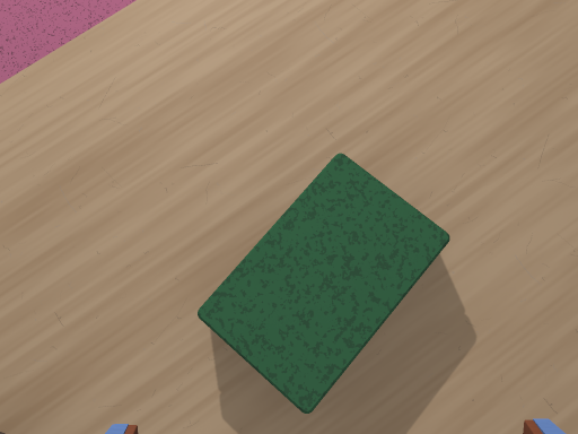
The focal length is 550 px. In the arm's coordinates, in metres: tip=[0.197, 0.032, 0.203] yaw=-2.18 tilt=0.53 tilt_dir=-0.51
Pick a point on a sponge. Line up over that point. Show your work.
Sponge: at (323, 280)
Where the gripper would land: (325, 405)
Error right in the picture ≈ 0.001 m
Error up in the picture ≈ 0.052 m
Picture right, in the arm's axes = (cos(yaw), sin(yaw)) = (cos(-2.18), sin(-2.18)) = (-0.572, -0.820)
Picture up, in the arm's axes = (-sin(yaw), cos(yaw)) = (0.820, -0.572)
Move = error right × picture right + error up × picture up = 0.001 × (-0.572, -0.820) + 0.052 × (0.820, -0.572) = (0.042, -0.031) m
New position = tip + move = (0.197, 0.032) + (0.042, -0.031) = (0.239, 0.001) m
Distance to move = √(0.042² + (-0.031)²) = 0.052 m
Lined up before moving (within 0.02 m)? 0.052 ≥ 0.02, so no
